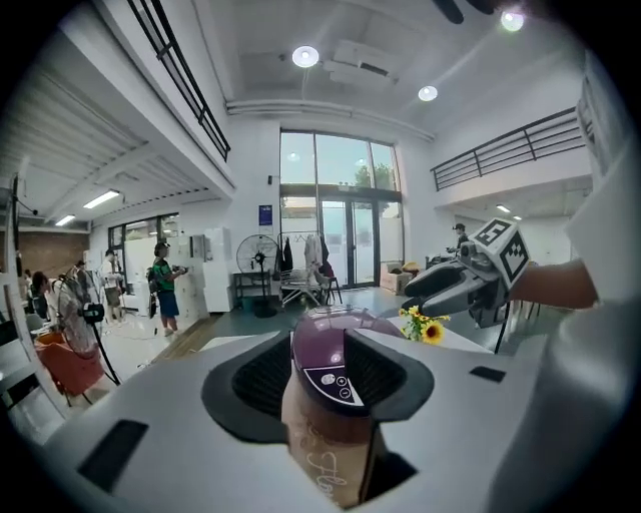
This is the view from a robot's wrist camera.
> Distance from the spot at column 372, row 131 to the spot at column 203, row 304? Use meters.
About 6.18 metres apart.
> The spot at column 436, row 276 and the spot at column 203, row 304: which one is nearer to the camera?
The spot at column 436, row 276 is nearer the lens.
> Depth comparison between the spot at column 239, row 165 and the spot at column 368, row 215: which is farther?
That's the spot at column 368, row 215.
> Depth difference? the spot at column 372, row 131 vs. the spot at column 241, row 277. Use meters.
0.53 metres.
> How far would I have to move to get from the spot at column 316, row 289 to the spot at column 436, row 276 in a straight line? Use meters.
That's roughly 3.04 metres.
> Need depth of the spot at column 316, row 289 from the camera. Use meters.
That's 3.19 metres.
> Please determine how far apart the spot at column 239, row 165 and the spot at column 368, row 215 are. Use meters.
The distance is about 3.48 metres.
